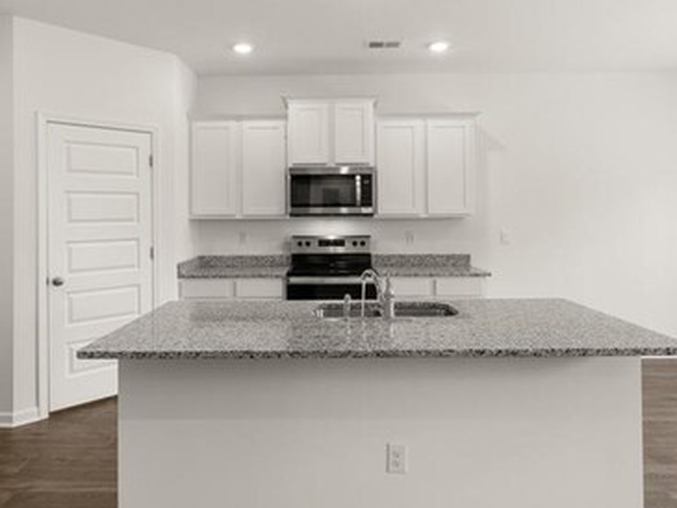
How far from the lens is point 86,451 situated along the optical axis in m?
3.47

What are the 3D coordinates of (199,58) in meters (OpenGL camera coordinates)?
(-1.18, 1.65, -4.81)

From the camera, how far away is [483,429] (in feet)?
8.21

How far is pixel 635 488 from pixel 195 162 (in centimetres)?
400

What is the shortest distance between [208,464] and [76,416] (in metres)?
2.04

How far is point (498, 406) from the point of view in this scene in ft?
8.20

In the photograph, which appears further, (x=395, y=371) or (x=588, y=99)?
(x=588, y=99)

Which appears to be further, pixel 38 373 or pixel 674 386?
pixel 674 386

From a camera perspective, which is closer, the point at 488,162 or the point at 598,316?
the point at 598,316

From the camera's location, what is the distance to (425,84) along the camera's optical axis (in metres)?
5.44

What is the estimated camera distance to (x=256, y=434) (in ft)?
8.17

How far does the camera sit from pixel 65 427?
12.7 feet

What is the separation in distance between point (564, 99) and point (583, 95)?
7.0 inches

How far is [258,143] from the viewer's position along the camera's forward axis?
5076mm

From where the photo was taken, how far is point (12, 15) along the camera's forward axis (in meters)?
3.72

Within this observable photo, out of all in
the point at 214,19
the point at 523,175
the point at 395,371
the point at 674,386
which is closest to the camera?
the point at 395,371

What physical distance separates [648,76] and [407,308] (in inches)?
153

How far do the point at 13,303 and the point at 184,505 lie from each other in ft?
7.02

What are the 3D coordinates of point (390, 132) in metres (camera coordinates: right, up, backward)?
(0.45, 1.07, -5.06)

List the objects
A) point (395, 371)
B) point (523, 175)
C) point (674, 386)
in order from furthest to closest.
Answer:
1. point (523, 175)
2. point (674, 386)
3. point (395, 371)

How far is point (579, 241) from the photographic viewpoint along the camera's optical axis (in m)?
5.57

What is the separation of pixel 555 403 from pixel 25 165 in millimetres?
3508

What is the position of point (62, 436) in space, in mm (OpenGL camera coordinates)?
(-1734, -1137, -3702)
